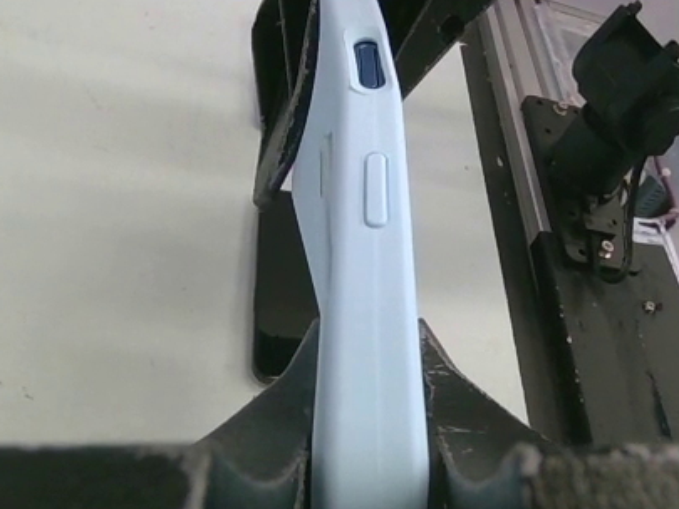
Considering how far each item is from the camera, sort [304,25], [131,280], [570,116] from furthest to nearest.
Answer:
1. [570,116]
2. [131,280]
3. [304,25]

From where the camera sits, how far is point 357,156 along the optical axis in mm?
108

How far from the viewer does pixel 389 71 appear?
12.4 centimetres

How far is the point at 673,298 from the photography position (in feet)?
1.61

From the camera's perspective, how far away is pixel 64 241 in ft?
1.30

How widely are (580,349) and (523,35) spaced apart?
39.3 cm

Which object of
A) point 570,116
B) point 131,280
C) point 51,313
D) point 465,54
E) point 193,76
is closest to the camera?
point 51,313

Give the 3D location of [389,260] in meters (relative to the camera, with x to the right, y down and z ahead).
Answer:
(0.007, 0.001, 0.094)

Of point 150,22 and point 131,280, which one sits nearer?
point 131,280

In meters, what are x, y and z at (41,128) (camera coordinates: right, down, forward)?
(-0.197, -0.084, 0.445)

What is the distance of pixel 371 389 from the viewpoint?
3.24 inches

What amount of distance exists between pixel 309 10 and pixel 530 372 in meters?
0.31

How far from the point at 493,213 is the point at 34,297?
12.87 inches

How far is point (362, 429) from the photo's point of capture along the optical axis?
0.08 m

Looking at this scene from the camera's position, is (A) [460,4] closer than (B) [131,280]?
Yes

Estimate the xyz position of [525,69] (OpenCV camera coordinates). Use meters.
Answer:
(0.188, -0.187, 0.647)

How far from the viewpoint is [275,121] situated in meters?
0.22

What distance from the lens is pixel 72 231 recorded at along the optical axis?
1.319 feet

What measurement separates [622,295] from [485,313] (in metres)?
0.12

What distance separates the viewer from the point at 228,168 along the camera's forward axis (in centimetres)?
46.5

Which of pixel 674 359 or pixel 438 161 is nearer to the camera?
pixel 674 359

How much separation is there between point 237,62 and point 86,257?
224 mm

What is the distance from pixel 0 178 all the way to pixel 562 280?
1.253 feet
